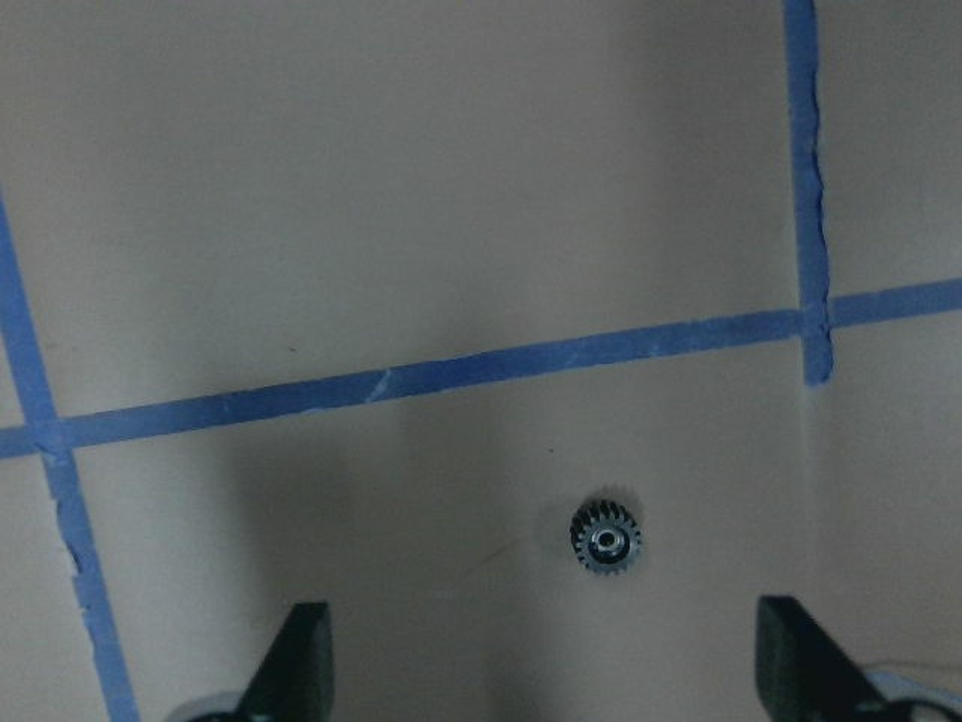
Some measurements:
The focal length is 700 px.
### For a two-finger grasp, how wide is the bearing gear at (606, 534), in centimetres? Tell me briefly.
2.1cm

